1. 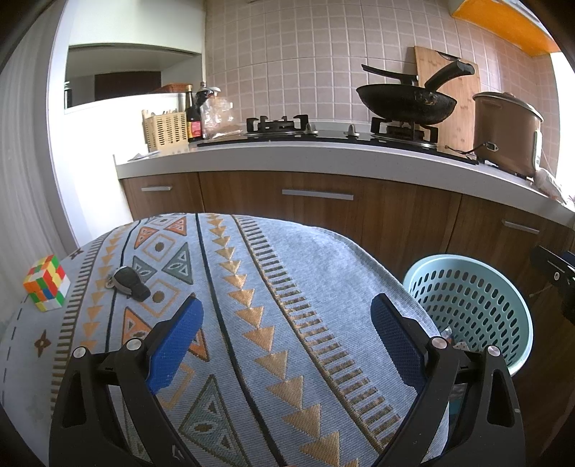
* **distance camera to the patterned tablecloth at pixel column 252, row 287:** 9.0 in
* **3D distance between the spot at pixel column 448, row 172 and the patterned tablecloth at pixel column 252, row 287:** 14.8 in
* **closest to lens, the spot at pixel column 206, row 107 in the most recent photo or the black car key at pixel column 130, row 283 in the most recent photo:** the black car key at pixel column 130, row 283 in the most recent photo
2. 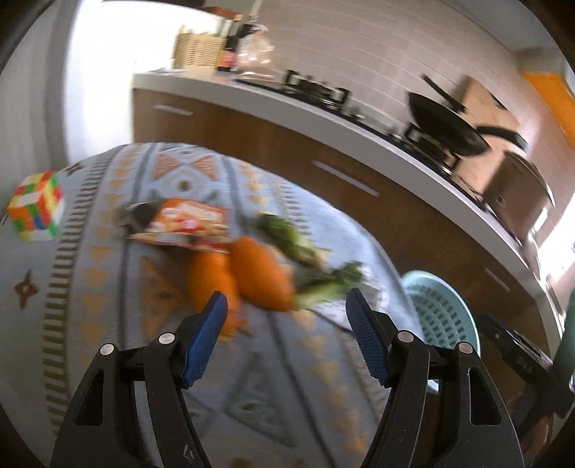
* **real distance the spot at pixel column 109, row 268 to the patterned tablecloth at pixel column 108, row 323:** 2.1 in
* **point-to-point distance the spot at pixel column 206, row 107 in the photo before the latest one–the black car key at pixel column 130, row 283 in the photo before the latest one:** 35.4 in
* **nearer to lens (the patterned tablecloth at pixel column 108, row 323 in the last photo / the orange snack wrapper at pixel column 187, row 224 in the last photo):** the patterned tablecloth
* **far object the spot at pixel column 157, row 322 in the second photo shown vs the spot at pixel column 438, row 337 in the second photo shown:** the spot at pixel column 438, row 337 in the second photo shown
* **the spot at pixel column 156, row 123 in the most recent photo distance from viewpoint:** 19.8 in
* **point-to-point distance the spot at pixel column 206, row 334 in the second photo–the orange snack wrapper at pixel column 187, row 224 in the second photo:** 5.8 in
